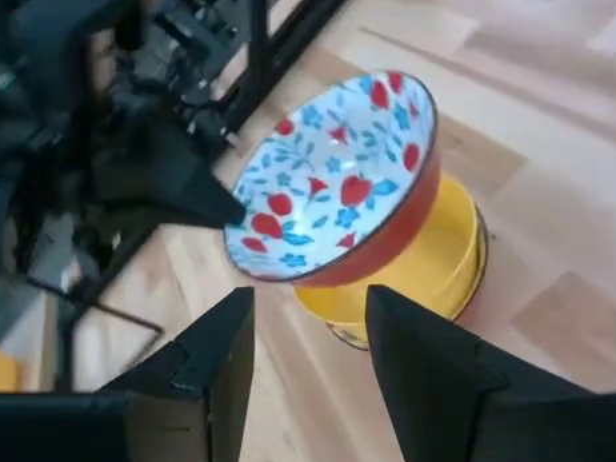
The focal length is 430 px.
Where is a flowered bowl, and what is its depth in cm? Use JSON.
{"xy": [335, 188], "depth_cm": 24.4}
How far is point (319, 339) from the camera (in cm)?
36.0
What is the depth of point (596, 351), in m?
0.229
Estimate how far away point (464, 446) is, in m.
0.063
